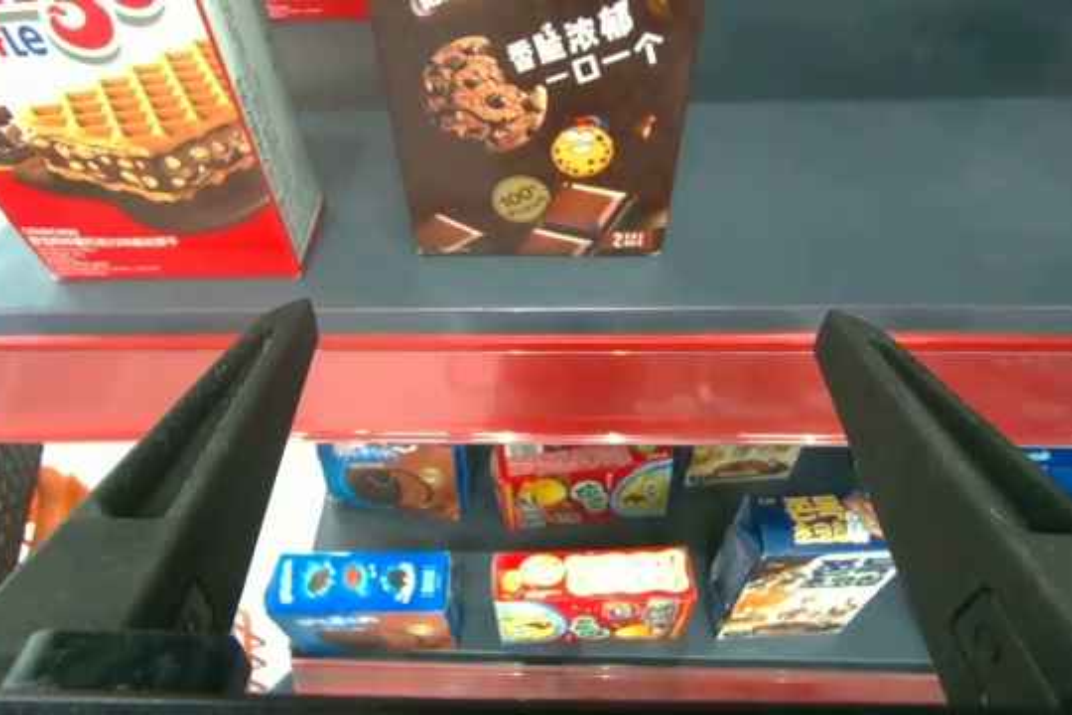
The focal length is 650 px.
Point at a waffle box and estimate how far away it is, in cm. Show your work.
Location: (538, 88)
Edge pixels: (394, 128), (681, 128)
Span in the image = 681 - 394 = 287 px
Actual span ~ 8.7 cm
Depth = focal length * actual span / span in the image = 650 * 8.7 / 287 = 19.7 cm
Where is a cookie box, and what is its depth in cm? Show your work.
Location: (574, 596)
Edge pixels: (495, 599), (696, 592)
Span in the image = sqrt((696 - 495)**2 + (599 - 592)**2) = 201 px
Actual span ~ 14.8 cm
Depth = focal length * actual span / span in the image = 650 * 14.8 / 201 = 47.9 cm
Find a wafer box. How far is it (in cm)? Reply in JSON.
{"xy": [803, 565], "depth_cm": 43.4}
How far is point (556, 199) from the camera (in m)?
0.216
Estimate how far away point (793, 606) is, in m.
0.486
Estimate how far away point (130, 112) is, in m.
0.186
